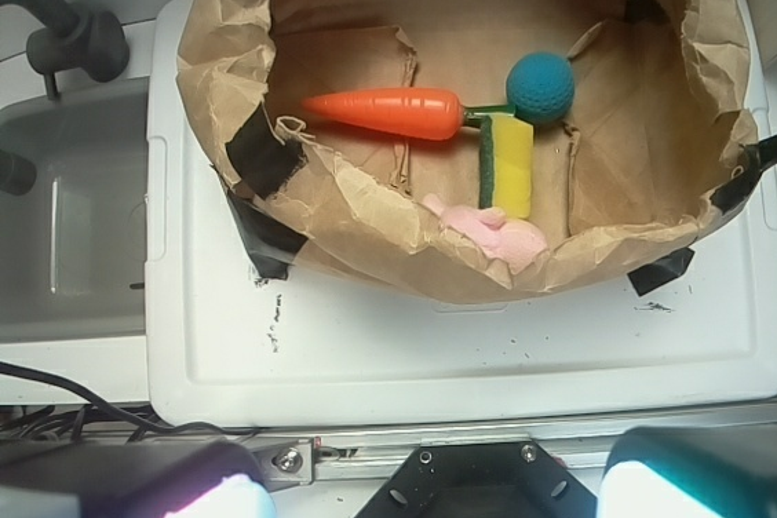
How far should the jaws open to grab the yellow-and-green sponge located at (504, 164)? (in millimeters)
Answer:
About 30 mm
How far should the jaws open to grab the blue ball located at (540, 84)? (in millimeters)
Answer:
About 39 mm
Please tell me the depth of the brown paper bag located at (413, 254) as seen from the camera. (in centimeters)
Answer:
About 16.6 cm
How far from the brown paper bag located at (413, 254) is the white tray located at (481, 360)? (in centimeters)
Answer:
About 13.3 cm
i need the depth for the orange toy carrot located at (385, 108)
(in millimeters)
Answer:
About 265 mm
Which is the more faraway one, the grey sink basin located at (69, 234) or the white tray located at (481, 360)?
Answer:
The grey sink basin
